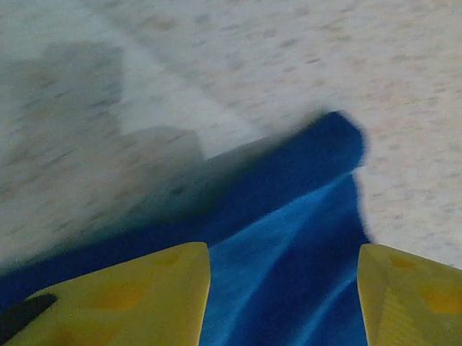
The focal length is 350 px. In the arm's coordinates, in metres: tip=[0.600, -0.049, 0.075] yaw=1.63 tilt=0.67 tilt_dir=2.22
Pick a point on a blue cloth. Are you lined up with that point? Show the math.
Blue cloth: pixel (283, 235)
Spot straight below the gripper: (217, 212)
Offset right in the picture: about 0.025 m
Offset up in the picture: about -0.014 m
Picture right, in the arm's axes = (cos(yaw), sin(yaw)) = (cos(1.63), sin(1.63)) = (-0.059, 0.998)
Picture up, in the arm's axes = (-sin(yaw), cos(yaw)) = (-0.998, -0.059)
Move = offset right * picture right + offset up * picture up = 0.025 * (-0.059, 0.998) + (-0.014) * (-0.998, -0.059) = (0.012, 0.026) m
Target = tip + move = (0.600, -0.049) + (0.012, 0.026) = (0.612, -0.023) m
Distance to move = sqrt(0.012^2 + 0.026^2) = 0.029 m
Lined up (within 0.02 m)? 0.029 >= 0.02, so no
